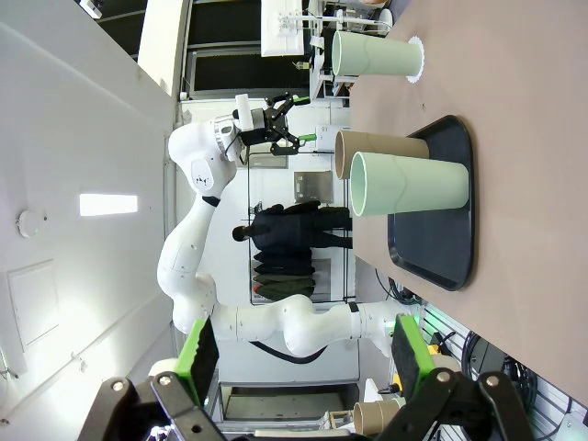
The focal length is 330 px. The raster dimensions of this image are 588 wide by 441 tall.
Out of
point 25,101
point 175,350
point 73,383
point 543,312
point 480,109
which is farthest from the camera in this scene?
point 175,350

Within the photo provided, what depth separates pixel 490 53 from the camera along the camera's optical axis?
1.085ft

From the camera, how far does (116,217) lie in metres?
2.881

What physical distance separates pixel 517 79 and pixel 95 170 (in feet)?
9.758

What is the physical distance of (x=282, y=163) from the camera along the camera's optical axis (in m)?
4.463

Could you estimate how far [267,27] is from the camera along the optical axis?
2.841 metres

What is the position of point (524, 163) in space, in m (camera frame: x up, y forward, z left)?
(0.074, 0.303, -0.253)

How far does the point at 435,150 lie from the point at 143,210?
143.16 inches

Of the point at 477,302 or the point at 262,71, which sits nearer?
the point at 477,302

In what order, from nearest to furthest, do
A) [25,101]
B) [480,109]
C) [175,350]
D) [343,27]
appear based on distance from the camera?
1. [480,109]
2. [25,101]
3. [343,27]
4. [175,350]

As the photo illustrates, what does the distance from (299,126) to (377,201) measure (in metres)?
4.212

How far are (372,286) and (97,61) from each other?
3.584 metres

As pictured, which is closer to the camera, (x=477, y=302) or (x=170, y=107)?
(x=477, y=302)

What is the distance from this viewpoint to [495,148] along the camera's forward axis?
1.164 ft

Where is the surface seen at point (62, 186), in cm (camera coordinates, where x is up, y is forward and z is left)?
(31.5, 201.1, 169.8)

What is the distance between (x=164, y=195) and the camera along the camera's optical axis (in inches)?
167.80

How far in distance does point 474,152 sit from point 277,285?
138.54 inches

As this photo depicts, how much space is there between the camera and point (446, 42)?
0.430 meters

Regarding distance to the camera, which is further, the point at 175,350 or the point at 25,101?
the point at 175,350

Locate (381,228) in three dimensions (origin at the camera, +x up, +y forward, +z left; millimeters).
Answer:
(5, 839, -221)

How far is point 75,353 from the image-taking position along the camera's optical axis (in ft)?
6.465

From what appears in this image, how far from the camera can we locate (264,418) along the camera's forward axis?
4.262 metres

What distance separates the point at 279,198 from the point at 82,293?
2886 mm
